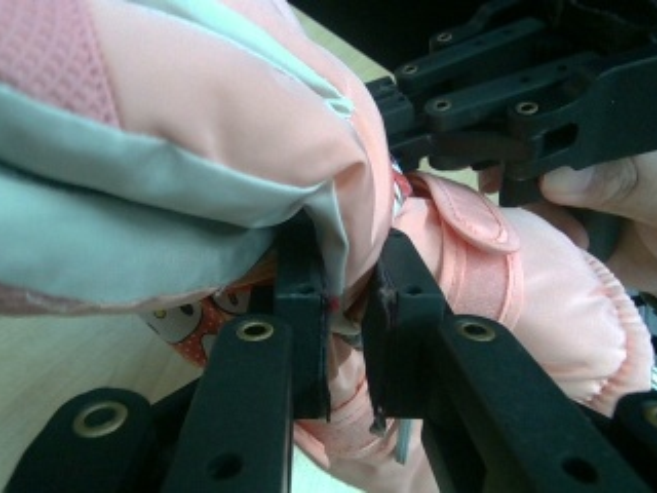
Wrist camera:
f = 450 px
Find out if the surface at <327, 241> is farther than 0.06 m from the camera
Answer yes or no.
yes
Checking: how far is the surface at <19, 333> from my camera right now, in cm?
19.2 cm.
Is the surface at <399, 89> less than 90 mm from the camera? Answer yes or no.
no
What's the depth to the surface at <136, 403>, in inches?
Depth: 2.3 in.
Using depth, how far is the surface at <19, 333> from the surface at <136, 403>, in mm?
About 176 mm.
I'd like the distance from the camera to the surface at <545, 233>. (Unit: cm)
15.3 cm from the camera.
